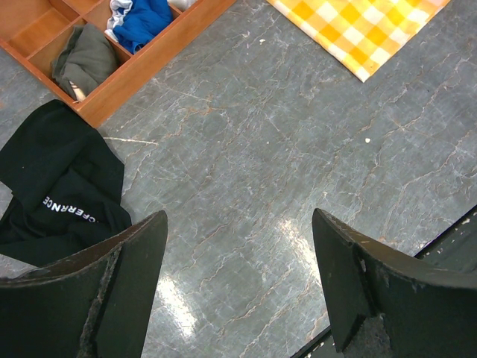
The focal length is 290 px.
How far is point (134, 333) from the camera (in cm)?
10.4
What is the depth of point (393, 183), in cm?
37.8
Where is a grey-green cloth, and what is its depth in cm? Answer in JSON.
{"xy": [86, 61], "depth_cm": 33.3}
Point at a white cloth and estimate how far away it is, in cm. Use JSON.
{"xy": [116, 20], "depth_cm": 36.0}
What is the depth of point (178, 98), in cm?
38.0
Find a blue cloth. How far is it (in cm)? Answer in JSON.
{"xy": [150, 16], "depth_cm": 35.0}
